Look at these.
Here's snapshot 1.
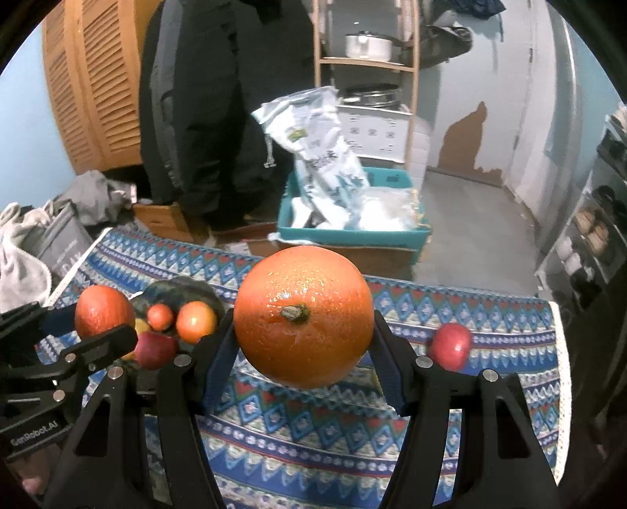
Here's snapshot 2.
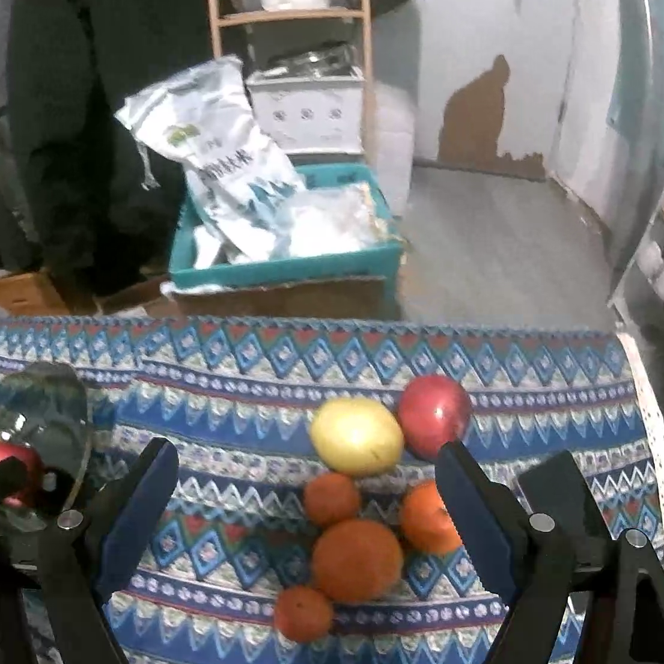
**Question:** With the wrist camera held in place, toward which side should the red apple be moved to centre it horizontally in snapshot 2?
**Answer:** left

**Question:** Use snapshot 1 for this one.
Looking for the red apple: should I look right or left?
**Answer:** right

